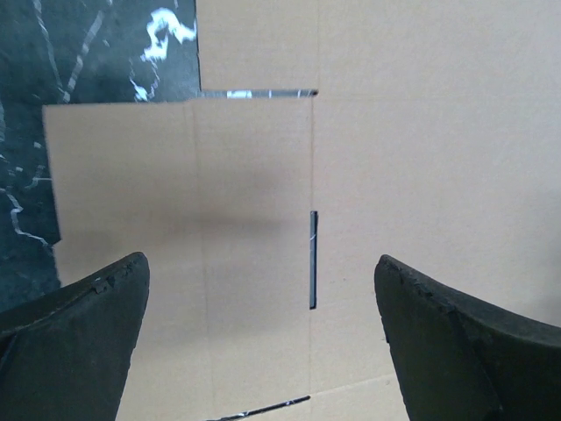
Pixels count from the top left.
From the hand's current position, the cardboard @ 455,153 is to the right.
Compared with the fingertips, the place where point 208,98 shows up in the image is higher.
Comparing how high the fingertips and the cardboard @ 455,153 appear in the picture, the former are lower.
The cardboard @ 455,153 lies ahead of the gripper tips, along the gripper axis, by 9.5 cm.
